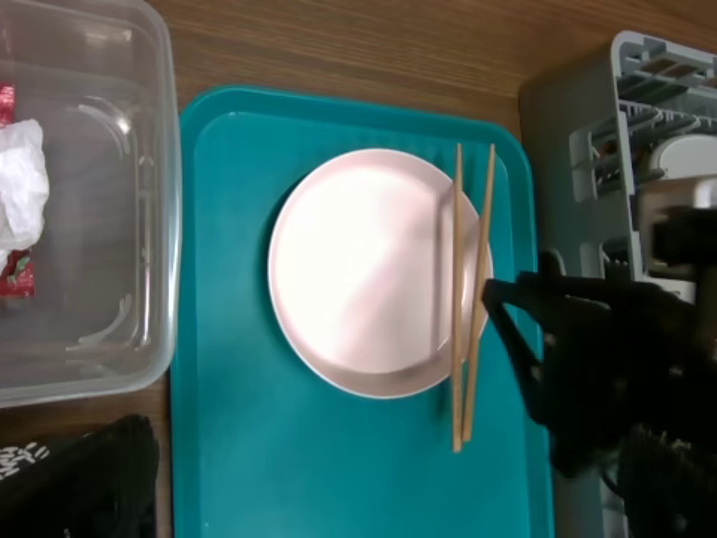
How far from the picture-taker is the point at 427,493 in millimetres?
380

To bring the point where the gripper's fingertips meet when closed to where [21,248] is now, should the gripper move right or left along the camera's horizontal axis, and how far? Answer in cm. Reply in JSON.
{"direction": "left", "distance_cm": 15.7}

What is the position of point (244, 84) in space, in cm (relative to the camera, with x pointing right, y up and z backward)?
(-8.3, 13.5, -35.9)

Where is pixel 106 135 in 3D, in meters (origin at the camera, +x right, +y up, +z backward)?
(-0.159, 0.085, -0.317)

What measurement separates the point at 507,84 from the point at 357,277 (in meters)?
0.25

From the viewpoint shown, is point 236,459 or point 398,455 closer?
point 236,459

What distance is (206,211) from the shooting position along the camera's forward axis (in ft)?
1.11

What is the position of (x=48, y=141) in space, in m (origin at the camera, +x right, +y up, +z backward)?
(-0.187, 0.077, -0.304)

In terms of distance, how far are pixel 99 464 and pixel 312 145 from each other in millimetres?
317

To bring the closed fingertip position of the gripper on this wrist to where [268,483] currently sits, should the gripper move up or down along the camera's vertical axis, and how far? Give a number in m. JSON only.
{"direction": "down", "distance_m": 0.113}

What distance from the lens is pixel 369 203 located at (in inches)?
14.97

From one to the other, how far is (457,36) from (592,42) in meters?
0.18

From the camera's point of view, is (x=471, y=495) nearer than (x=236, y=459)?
No

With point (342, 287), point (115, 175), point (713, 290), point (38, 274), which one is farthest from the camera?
point (342, 287)

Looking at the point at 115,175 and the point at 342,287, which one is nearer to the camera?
the point at 115,175

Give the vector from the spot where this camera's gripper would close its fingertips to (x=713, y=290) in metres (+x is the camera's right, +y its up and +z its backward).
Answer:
(0.128, 0.026, -0.077)

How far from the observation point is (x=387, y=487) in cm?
36.8

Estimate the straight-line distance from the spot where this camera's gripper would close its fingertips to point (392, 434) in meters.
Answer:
0.29

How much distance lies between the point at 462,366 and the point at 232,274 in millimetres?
191

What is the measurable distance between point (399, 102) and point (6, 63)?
0.27 meters

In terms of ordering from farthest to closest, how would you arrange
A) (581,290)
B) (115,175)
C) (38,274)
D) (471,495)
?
(471,495) > (115,175) > (38,274) > (581,290)

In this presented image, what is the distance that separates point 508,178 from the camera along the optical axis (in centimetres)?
44.1

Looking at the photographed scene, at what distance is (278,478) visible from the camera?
339mm

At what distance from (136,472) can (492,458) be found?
0.37 metres

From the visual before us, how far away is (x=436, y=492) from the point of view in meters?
0.38

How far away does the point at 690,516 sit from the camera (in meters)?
0.07

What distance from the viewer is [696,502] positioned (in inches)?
2.72
